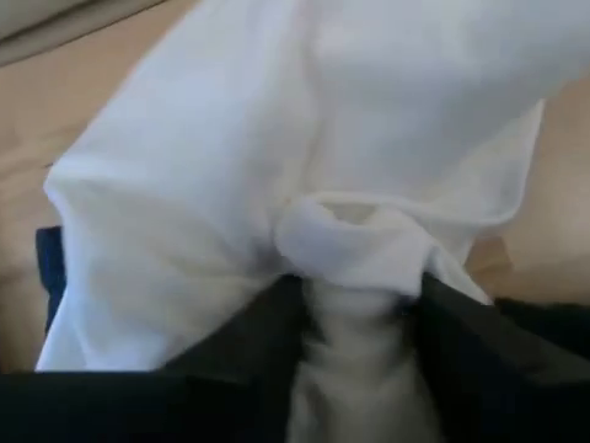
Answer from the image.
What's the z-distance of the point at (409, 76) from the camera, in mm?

Roughly 95 mm.

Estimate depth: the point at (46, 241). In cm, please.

Roughly 12.3 cm.

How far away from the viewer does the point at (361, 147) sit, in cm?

Roughly 10.0 cm.

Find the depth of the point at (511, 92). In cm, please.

Roughly 9.4 cm.

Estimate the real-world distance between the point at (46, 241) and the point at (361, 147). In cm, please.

Roughly 9.6 cm.

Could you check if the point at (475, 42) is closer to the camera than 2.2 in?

No.

